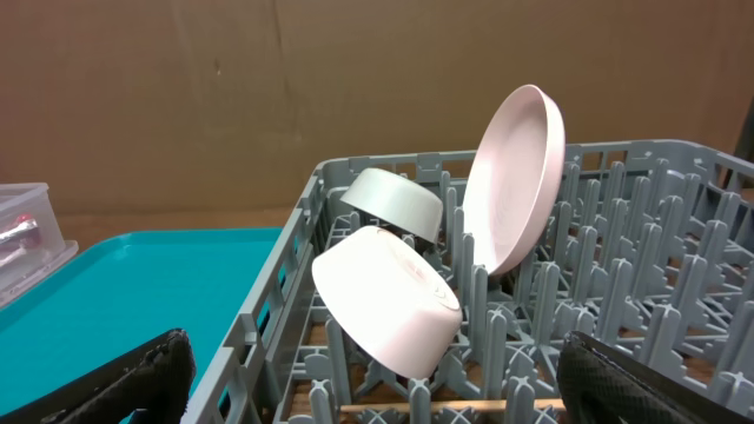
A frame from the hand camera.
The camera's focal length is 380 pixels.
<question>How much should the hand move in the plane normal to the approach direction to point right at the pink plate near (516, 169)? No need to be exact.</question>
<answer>14 cm to the right and 5 cm down</answer>
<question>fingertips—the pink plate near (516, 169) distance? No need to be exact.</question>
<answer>33 cm</answer>
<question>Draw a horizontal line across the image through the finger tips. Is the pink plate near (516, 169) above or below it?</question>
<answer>above</answer>
